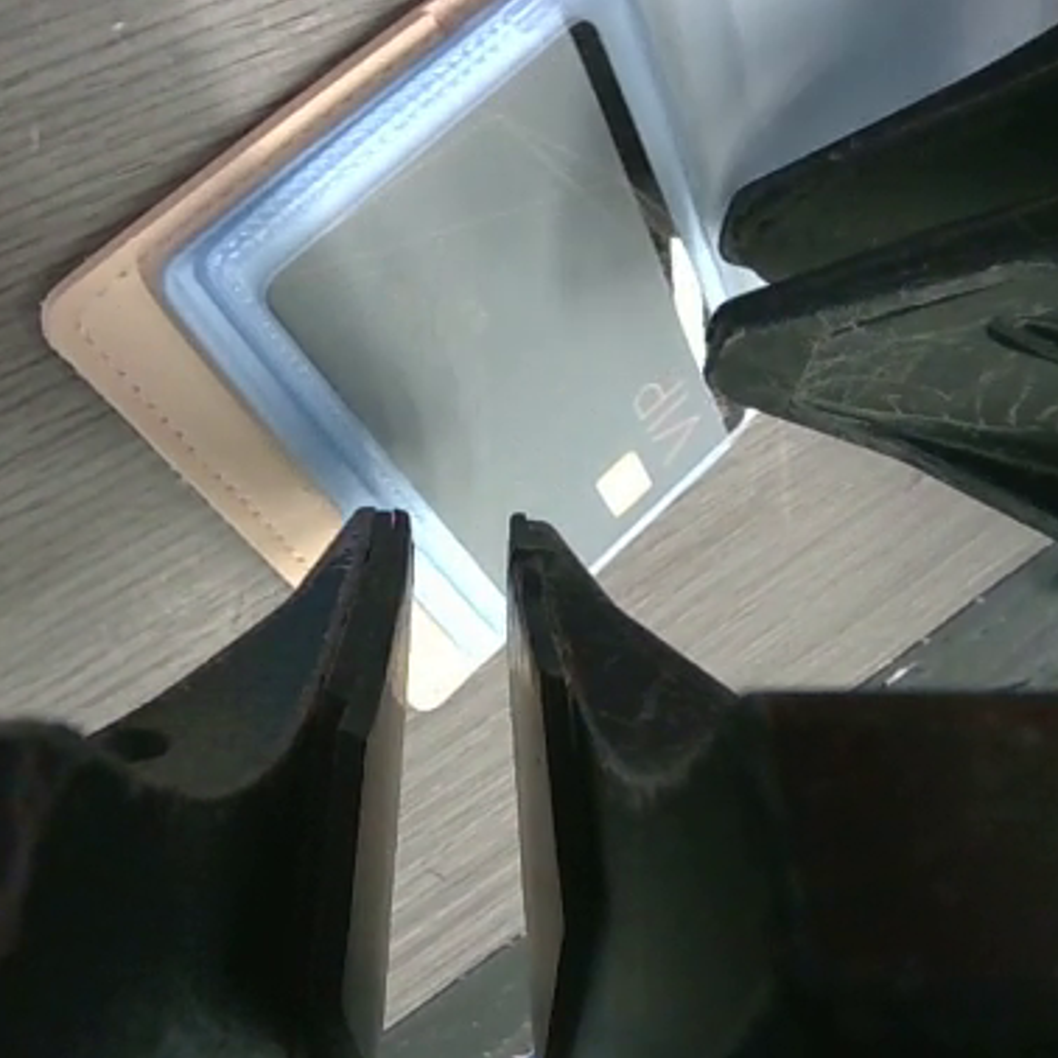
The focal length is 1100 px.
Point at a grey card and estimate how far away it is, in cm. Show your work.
Location: (485, 312)
Edge pixels: (390, 453), (650, 237)
Apparent size = sqrt((650 - 390)^2 + (453 - 237)^2) = 338 px
Real size: about 4.9 cm
Distance from the camera = focal length * real size / apparent size = 1100 * 4.9 / 338 = 15.9 cm
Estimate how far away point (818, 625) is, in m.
0.268
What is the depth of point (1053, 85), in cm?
13.6
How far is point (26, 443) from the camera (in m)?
0.132
